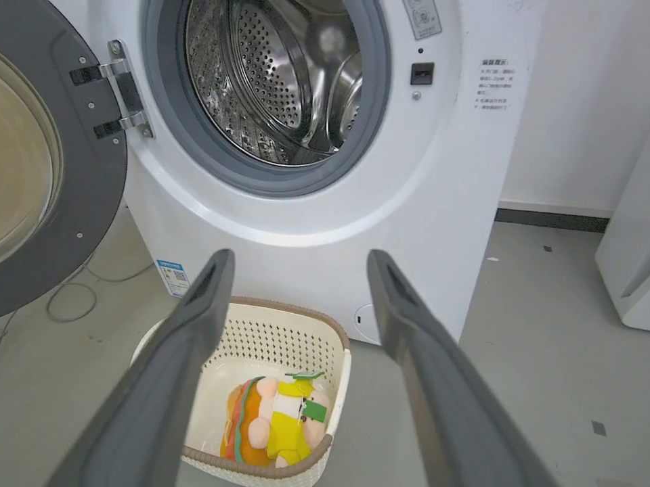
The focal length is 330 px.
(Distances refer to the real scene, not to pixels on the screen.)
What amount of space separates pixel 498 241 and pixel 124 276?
995mm

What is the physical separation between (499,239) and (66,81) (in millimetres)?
950

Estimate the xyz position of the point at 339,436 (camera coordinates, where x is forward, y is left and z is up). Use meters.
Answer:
(0.520, -0.022, -0.300)

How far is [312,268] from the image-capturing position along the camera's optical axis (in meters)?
0.549

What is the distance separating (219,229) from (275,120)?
0.388 meters

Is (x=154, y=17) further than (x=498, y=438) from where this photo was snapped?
Yes

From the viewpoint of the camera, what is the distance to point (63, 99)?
0.391m

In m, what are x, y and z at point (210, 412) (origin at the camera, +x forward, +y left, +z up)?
(0.554, 0.195, -0.289)

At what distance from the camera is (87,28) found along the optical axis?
41.4cm

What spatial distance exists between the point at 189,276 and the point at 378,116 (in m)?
0.495

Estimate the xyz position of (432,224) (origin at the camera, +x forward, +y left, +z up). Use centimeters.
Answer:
(43.6, -13.6, 2.5)

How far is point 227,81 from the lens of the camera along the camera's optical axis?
741mm

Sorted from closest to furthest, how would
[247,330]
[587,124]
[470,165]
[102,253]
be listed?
[470,165] < [247,330] < [587,124] < [102,253]

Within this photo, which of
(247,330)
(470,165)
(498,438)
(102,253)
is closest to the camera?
(498,438)

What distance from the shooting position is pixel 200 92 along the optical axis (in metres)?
0.531

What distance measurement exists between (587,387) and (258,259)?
1.918 feet

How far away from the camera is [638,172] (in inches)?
25.11

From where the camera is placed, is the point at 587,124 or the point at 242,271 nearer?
the point at 242,271

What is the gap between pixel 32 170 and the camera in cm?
39.3

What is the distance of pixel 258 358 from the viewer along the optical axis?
61.7cm

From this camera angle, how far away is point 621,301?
0.658 m

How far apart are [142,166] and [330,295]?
383 millimetres

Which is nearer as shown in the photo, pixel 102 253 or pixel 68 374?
pixel 68 374
